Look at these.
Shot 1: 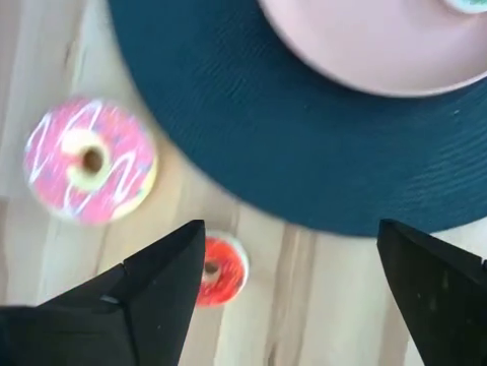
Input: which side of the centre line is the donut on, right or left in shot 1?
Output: left
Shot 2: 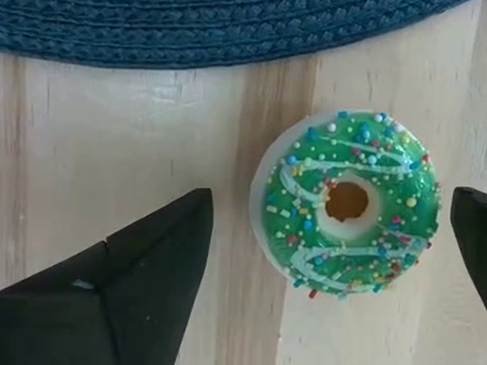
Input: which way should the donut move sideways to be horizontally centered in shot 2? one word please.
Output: left
